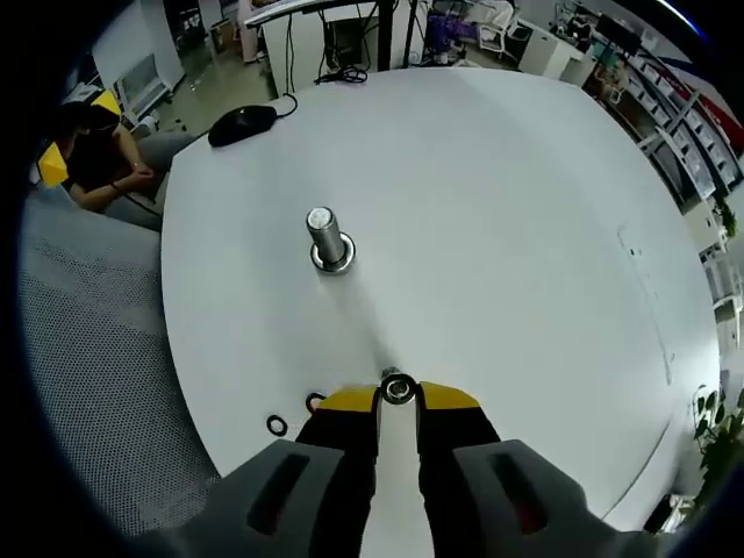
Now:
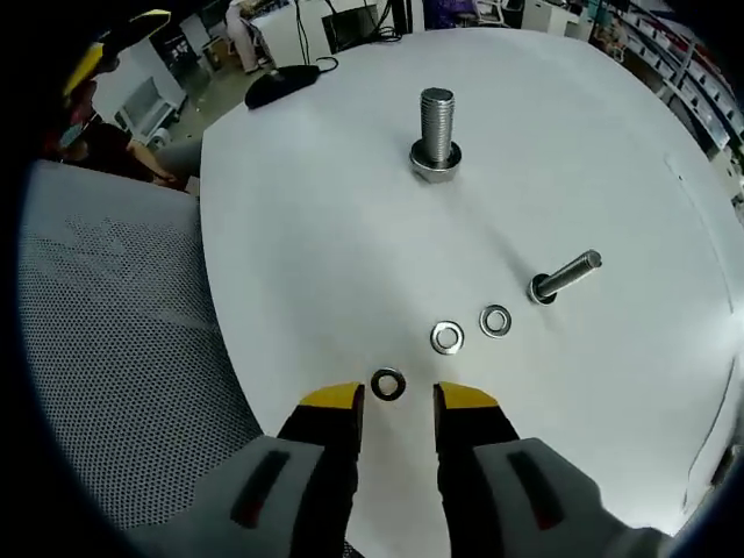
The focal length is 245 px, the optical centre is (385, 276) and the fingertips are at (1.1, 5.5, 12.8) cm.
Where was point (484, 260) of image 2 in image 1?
[357, 351]
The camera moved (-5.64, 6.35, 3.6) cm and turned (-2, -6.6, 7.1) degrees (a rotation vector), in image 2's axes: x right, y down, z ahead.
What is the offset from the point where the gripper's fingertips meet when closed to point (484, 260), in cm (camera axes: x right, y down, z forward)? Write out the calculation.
In image 1: (357, 351)
Lens distortion: small
With the camera's turn undone = (357, 351) rotated by (2, 6.6, -7.1) degrees = (394, 343)
Disparity in x = 394 - 484 = -90 px
Pixels from centre = 394 - 385 = 9 px
Depth = (focal length * move right - pixels from centre * move ahead) / disparity = (245 * (-5.64) - 9 * 3.6) / (-90) = (-1381.8 - 32.4) / (-90) = -1414.2 / (-90) = 15.7 cm
Right of the camera: about 6.7 cm
Down from the camera: about -1.1 cm
Offset = (right, down, depth) - fingertips = (6.7, -1.1, 15.7) - (1.1, 5.5, 12.8) = (5.6, -6.6, 2.9) cm
If I closed now, would that point be between the fingertips? no
